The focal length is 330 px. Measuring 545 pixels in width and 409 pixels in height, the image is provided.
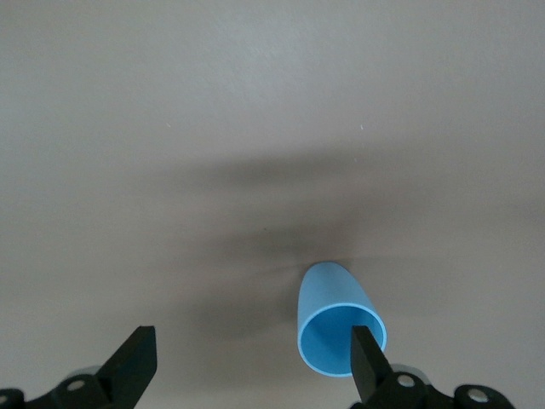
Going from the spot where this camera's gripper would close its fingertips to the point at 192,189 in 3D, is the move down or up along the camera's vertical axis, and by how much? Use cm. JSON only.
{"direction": "up", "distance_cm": 8.2}

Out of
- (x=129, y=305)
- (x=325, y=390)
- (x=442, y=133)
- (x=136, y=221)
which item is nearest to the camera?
(x=442, y=133)

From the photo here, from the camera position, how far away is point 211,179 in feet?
1.141

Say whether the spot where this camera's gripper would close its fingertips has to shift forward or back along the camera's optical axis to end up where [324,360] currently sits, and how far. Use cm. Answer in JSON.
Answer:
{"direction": "forward", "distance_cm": 14.4}

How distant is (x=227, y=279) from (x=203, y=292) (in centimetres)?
3.6

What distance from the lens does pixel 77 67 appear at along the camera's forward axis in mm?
313

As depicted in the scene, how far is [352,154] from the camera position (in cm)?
33.9

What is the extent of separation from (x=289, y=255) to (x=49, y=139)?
0.279 m

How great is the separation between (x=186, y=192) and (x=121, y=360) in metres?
0.247

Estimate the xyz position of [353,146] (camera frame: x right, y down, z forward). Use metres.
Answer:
(0.080, -0.063, 0.337)

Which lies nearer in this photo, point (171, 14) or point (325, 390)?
point (171, 14)

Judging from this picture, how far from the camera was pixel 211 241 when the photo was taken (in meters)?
0.371

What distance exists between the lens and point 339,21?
300 mm

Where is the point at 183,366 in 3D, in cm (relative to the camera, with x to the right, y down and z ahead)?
(-12.0, 20.7, 42.9)

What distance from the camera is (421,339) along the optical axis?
1.356ft

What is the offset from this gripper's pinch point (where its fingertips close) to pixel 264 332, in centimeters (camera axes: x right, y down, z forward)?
(-0.3, 9.3, 24.7)

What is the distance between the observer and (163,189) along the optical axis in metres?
0.352

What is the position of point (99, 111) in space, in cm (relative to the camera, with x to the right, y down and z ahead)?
(-17.5, -9.7, 32.6)

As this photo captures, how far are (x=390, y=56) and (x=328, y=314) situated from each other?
26.9cm

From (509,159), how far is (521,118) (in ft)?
0.138

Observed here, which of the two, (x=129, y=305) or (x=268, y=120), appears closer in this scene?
(x=268, y=120)

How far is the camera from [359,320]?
33.1cm

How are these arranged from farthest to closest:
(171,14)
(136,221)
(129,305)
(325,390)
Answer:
(325,390) > (129,305) > (136,221) > (171,14)

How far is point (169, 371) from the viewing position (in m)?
0.430

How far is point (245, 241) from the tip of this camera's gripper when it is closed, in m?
0.209

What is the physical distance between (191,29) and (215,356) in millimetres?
376
